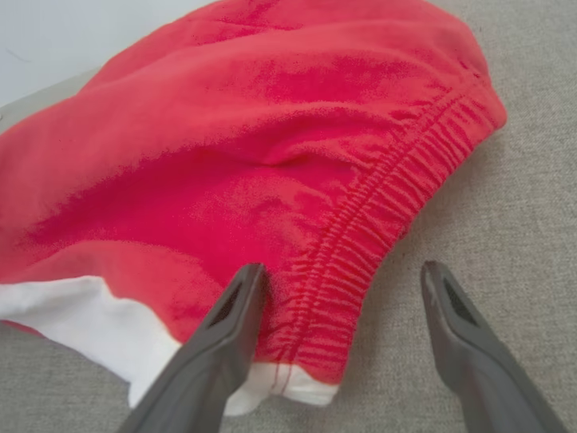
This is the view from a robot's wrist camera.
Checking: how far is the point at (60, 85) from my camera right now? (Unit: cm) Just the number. 44.4
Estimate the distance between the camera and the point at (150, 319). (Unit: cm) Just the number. 12.2
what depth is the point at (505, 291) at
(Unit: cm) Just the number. 10.7
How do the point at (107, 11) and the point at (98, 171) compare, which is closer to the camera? point at (98, 171)
